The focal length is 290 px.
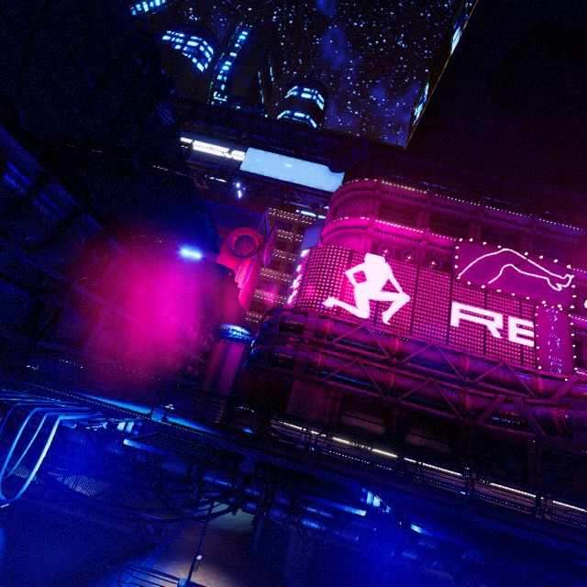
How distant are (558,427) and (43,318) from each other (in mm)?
24510

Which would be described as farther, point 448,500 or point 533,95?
point 533,95

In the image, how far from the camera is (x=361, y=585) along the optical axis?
18.7m

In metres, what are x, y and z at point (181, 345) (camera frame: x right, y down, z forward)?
(-8.37, 3.86, 21.88)

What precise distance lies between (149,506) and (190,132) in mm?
43432

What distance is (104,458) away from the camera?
11086mm

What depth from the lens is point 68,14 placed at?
136 inches

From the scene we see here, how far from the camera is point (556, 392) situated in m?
20.2

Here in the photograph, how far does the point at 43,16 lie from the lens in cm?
312

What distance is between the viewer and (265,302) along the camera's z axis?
182 feet

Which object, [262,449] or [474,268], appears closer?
[262,449]

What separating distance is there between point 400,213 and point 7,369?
1203 inches

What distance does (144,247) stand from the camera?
12.2m

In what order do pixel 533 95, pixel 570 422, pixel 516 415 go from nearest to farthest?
pixel 570 422, pixel 516 415, pixel 533 95

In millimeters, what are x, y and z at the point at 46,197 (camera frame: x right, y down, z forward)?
(-7619, -2954, 9047)

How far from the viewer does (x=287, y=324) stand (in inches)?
872

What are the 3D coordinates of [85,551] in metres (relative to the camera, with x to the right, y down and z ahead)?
(-13.18, 16.38, 18.62)

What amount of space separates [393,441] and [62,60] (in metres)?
24.6

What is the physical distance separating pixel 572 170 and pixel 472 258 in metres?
29.1

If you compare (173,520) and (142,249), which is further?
(142,249)

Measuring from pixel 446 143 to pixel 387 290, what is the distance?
48.5 meters

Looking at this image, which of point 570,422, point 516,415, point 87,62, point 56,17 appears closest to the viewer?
point 87,62

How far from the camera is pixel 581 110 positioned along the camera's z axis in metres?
36.8
